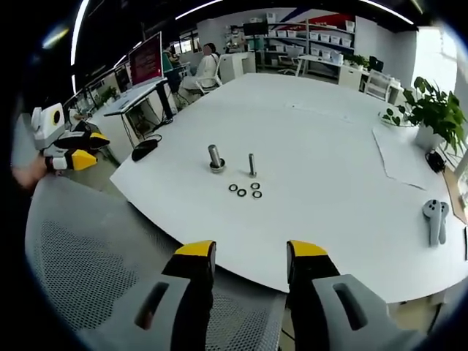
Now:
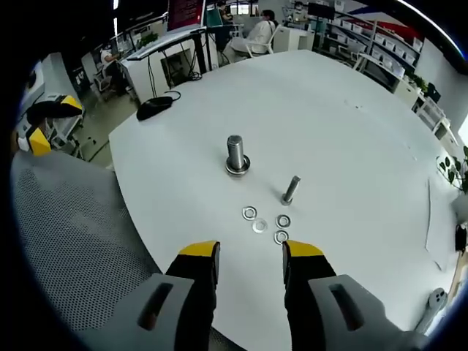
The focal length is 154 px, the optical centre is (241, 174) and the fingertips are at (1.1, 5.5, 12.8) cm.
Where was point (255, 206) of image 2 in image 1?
[235, 183]
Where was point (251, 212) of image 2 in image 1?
[233, 187]
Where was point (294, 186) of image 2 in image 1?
[251, 160]
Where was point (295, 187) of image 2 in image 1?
[252, 160]
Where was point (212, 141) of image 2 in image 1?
[195, 156]
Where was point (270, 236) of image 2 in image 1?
[249, 197]
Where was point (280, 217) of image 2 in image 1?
[252, 184]
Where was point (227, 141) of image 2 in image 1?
[208, 149]
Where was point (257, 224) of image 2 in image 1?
[239, 192]
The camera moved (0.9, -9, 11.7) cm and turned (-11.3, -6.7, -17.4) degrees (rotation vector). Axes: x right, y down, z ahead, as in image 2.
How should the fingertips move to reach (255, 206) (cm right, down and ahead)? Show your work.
Match in image 1: (235, 183)
Lens distortion: small
Corrected for the turn = (235, 183) rotated by (11.3, 6.7, 17.4) degrees = (255, 153)
Parallax in y = 153 − 206 = -53 px
Pixels from centre = 153 − 174 = -21 px
Depth = (focal length × move down − pixels from centre × move ahead) ÷ parallax = (154 × (-9) − (-21) × 11.7) ÷ (-53) = (-1386 − (-245.7)) ÷ (-53) = -1140.3 ÷ (-53) = 21.5 cm
Right of the camera = (x − centre x) × depth ÷ focal length = (255 − 241) × 21.5 ÷ 154 = 2.0 cm
Down from the camera = (y − centre y) × depth ÷ focal length = (206 − 174) × 21.5 ÷ 154 = 4.5 cm
Offset = (right, down, depth) − fingertips = (2.0, 4.5, 21.5) − (1.1, 5.5, 12.8) = (0.9, -1.0, 8.7) cm
Is that point where the fingertips would close? no
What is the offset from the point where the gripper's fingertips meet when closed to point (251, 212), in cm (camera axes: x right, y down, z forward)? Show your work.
Match in image 1: (233, 187)
Lens distortion: small
Corrected for the turn = (233, 187) rotated by (11.3, 6.7, 17.4) degrees = (252, 157)
Parallax in y = 157 − 212 = -55 px
Pixels from centre = 157 − 174 = -17 px
Depth = (focal length × move down − pixels from centre × move ahead) ÷ parallax = (154 × (-9) − (-17) × 11.7) ÷ (-55) = (-1386 − (-198.9)) ÷ (-55) = -1187.1 ÷ (-55) = 21.6 cm
Right of the camera = (x − centre x) × depth ÷ focal length = (251 − 241) × 21.6 ÷ 154 = 1.4 cm
Down from the camera = (y − centre y) × depth ÷ focal length = (212 − 174) × 21.6 ÷ 154 = 5.3 cm
Offset = (right, down, depth) − fingertips = (1.4, 5.3, 21.6) − (1.1, 5.5, 12.8) = (0.3, -0.2, 8.8) cm
Is that point where the fingertips would close? no
